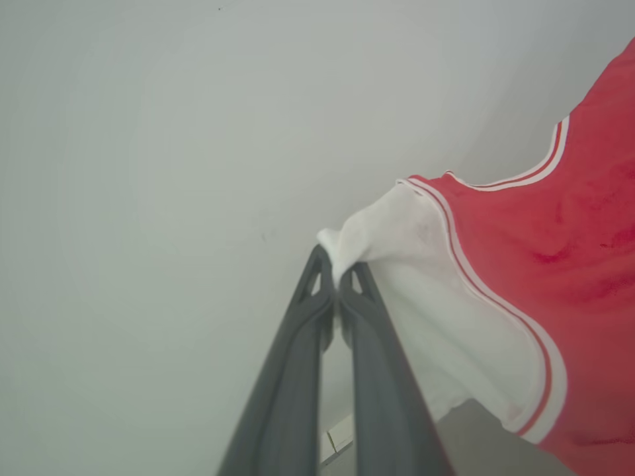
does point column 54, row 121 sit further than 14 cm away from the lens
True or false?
True.
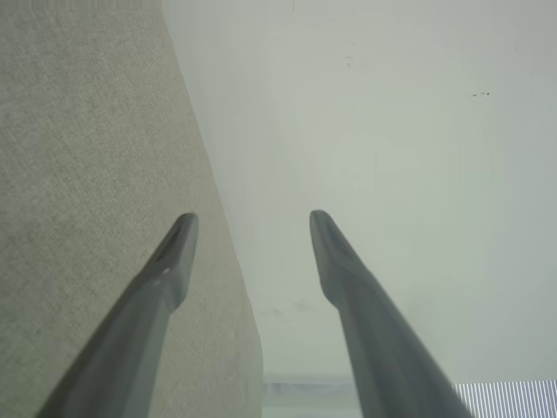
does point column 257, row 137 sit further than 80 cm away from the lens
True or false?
False.
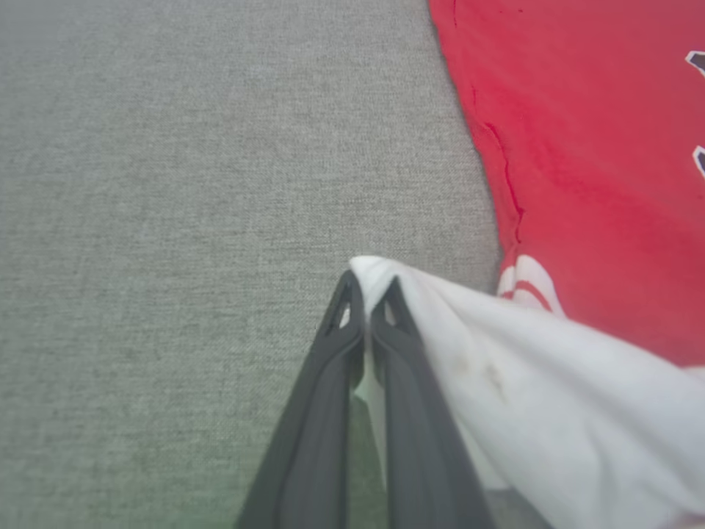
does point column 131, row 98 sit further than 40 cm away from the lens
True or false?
False.
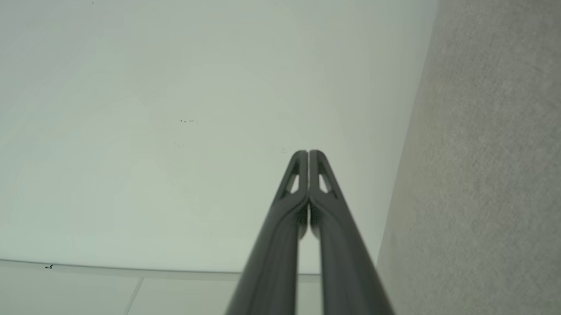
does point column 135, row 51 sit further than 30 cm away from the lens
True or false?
True.
